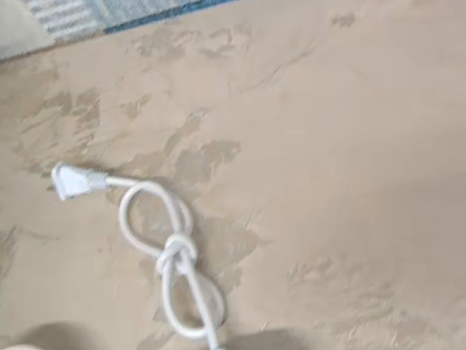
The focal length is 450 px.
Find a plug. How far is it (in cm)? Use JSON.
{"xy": [75, 181], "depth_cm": 38.4}
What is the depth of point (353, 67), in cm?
38.6
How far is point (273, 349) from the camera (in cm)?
28.6
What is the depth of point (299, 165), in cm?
35.1
